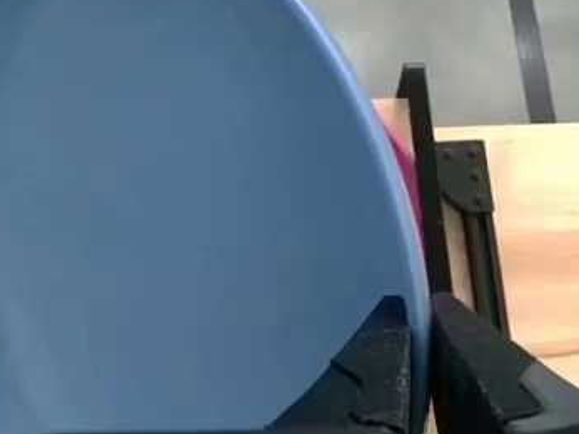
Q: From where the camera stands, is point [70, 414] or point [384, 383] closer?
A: point [384, 383]
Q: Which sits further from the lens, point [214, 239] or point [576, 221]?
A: point [576, 221]
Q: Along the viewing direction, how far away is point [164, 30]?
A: approximately 14.5 cm
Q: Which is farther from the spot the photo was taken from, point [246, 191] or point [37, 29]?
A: point [37, 29]
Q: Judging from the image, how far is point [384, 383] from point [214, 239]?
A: approximately 9.2 cm
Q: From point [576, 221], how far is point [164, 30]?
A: approximately 38.9 cm
